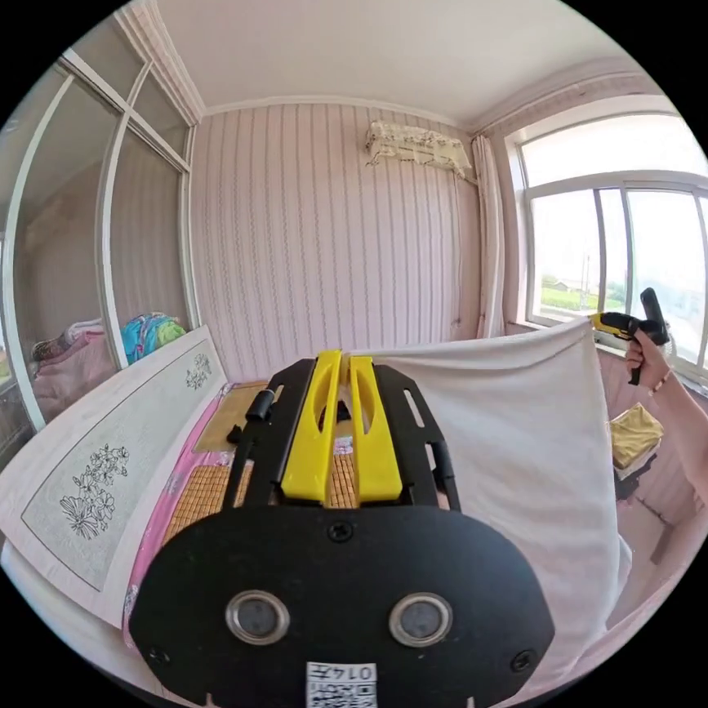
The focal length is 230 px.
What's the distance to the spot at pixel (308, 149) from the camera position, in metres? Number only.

1.400

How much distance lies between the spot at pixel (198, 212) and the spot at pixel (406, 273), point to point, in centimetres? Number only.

185.3

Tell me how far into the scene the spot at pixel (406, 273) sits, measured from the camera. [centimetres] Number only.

195.8

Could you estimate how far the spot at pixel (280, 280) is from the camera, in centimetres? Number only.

174.6

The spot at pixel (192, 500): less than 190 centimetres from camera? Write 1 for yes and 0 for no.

1

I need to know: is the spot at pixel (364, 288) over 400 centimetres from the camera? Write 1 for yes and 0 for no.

0

